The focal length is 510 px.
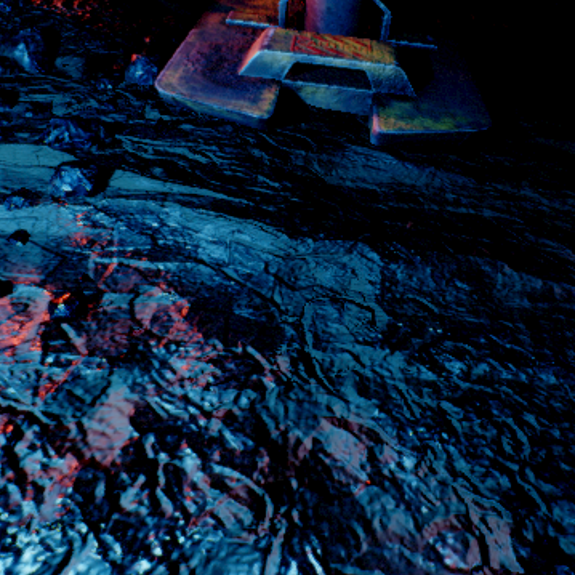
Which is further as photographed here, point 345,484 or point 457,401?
point 457,401

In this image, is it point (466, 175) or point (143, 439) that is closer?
point (143, 439)

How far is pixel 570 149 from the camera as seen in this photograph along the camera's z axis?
2596 millimetres

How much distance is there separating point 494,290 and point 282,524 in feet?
3.56

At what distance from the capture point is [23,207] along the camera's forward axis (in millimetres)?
2026

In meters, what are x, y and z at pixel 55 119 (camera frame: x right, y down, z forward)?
(-0.99, -0.74, 2.22)

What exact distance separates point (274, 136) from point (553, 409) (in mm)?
1641

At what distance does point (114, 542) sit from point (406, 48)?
2894mm

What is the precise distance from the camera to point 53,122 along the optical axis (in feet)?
7.29

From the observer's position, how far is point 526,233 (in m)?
2.12

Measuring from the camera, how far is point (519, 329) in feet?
5.76

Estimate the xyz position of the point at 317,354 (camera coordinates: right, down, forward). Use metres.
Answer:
(0.10, 0.20, 1.67)

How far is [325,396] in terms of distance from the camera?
1.58m

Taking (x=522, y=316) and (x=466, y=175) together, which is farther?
(x=466, y=175)

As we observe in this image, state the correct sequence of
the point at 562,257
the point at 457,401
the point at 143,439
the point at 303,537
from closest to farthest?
the point at 303,537, the point at 143,439, the point at 457,401, the point at 562,257

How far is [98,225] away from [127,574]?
1.16 meters

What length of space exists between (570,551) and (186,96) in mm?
2213

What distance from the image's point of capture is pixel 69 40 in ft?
9.36

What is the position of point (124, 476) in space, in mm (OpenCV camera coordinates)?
(-391, 446, 1402)

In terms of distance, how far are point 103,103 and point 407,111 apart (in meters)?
1.50

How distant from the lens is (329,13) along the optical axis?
2818 millimetres

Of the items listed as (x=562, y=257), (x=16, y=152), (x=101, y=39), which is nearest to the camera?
(x=562, y=257)

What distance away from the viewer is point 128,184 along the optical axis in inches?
83.1
